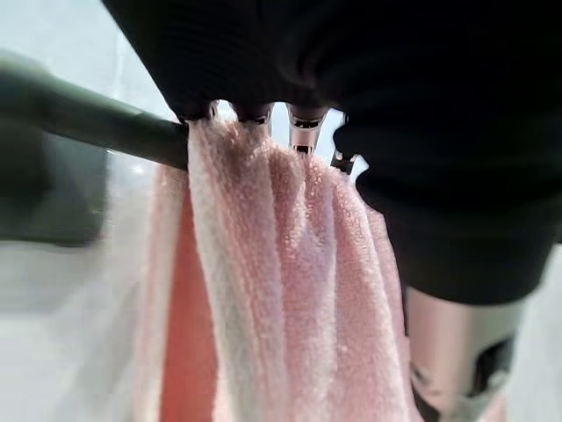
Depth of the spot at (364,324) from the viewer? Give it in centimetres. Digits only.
17.5

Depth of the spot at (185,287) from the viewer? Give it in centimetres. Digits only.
15.2

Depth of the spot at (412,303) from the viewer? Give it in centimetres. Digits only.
9.3

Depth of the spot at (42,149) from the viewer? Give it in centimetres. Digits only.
14.8

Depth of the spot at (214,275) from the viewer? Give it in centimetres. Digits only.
12.8

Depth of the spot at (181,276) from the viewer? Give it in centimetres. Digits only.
15.1

